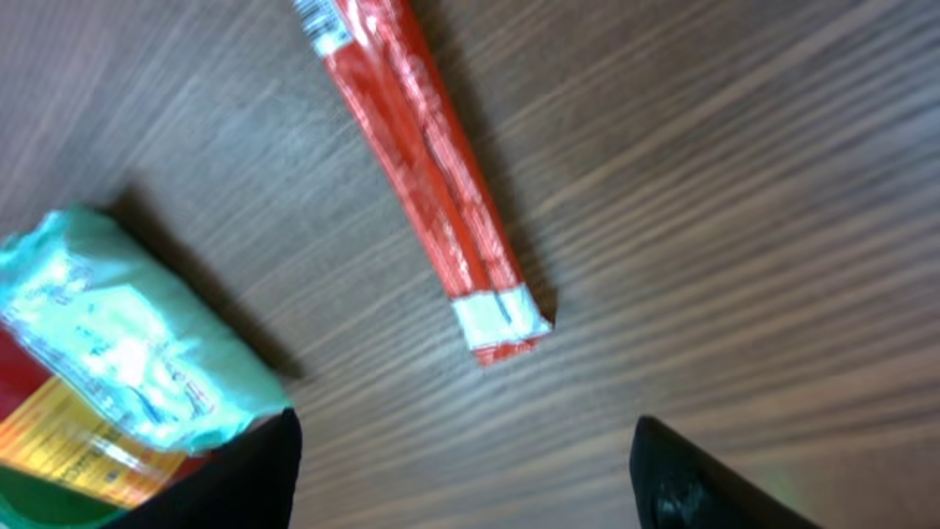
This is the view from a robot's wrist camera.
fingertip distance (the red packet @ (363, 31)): 10 cm.
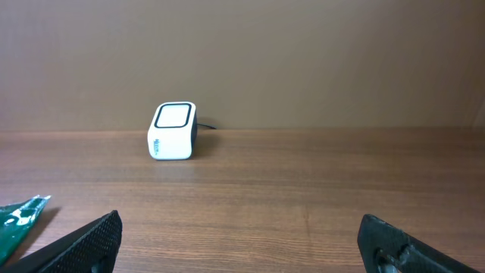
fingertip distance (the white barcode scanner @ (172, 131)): 42 cm.
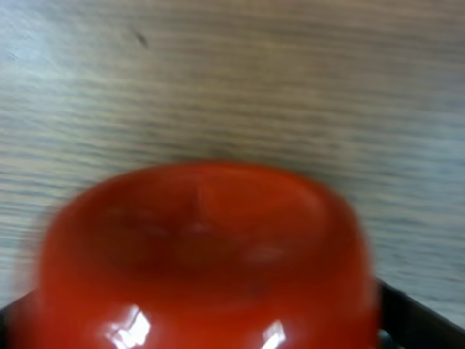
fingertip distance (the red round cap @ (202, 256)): 2 cm.
